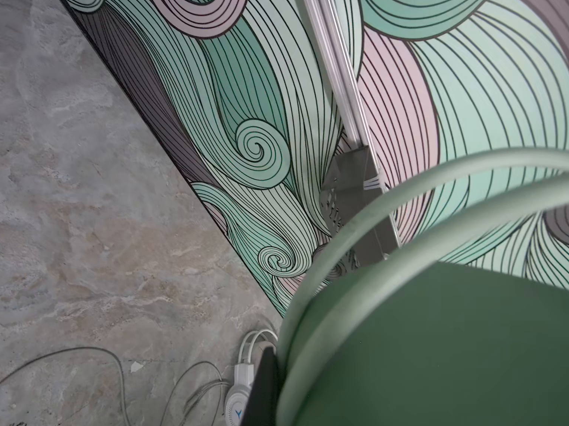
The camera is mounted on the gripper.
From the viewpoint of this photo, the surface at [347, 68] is 35 cm away.
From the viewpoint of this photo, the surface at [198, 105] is 48 cm away.
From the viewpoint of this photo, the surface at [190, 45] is 43 cm away.
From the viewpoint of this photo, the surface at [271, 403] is 6 cm away.
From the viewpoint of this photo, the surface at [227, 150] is 53 cm away.
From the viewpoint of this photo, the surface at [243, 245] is 69 cm away.
